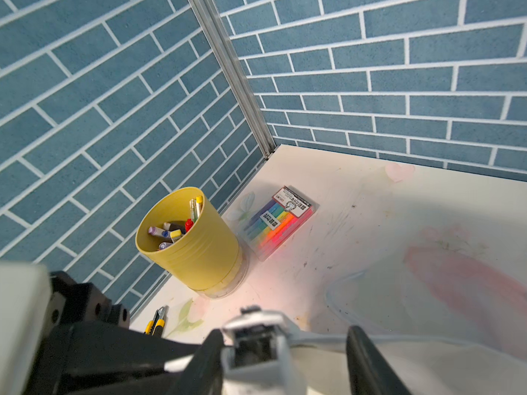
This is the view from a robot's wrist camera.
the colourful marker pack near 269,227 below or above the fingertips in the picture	above
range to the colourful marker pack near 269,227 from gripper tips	41.0 centimeters
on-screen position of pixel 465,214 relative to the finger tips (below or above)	above
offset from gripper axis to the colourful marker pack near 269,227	2.3 centimeters to the left, then 19.2 centimeters down
